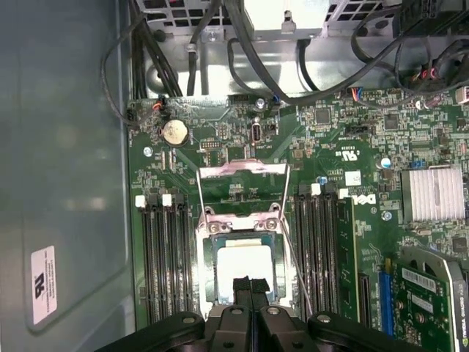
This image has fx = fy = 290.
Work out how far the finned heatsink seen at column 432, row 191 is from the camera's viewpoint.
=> 23.5 cm
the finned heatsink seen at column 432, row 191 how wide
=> 4.9 cm
